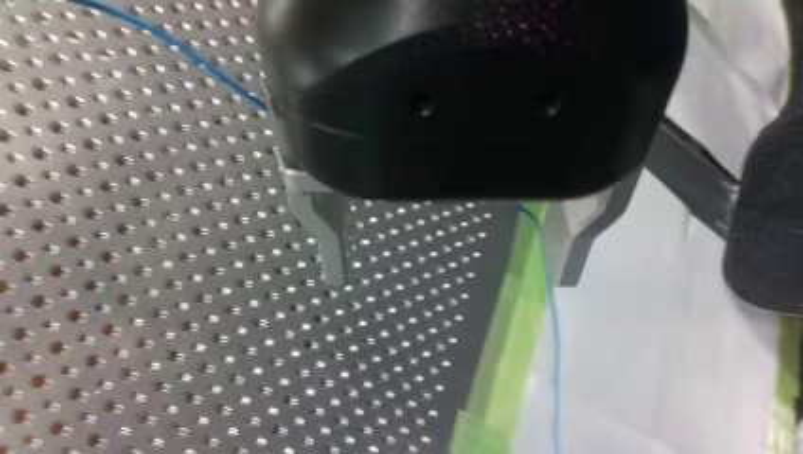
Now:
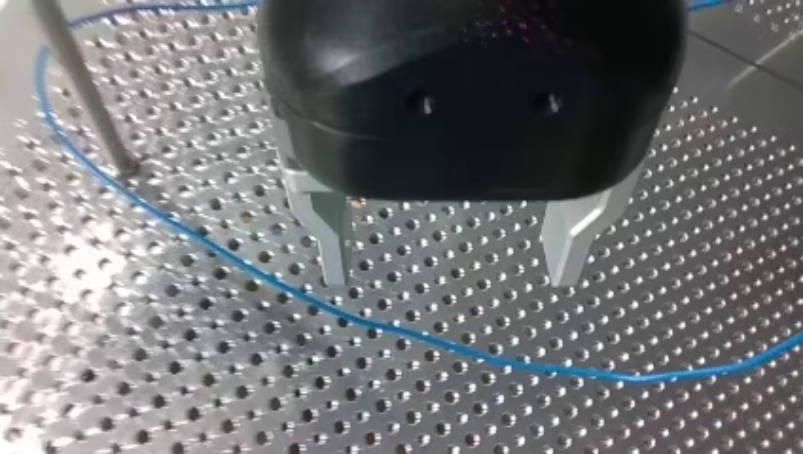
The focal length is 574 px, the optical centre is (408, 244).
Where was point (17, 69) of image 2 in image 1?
out of view
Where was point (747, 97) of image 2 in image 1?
out of view
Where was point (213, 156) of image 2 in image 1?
out of view
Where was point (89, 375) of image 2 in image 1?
out of view
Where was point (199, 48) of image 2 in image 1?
out of view
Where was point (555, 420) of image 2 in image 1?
out of view
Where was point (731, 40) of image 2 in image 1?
out of view
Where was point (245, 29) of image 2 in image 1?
out of view
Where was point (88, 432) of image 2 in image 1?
out of view
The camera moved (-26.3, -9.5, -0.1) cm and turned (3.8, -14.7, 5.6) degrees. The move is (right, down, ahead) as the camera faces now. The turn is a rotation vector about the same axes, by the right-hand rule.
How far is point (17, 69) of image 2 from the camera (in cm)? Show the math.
Match in image 1: out of view, so can't triangulate
Depth by eye ≈ 35.5 cm
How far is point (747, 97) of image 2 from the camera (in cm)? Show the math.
Match in image 1: out of view, so can't triangulate
Depth by eye ≈ 50.7 cm
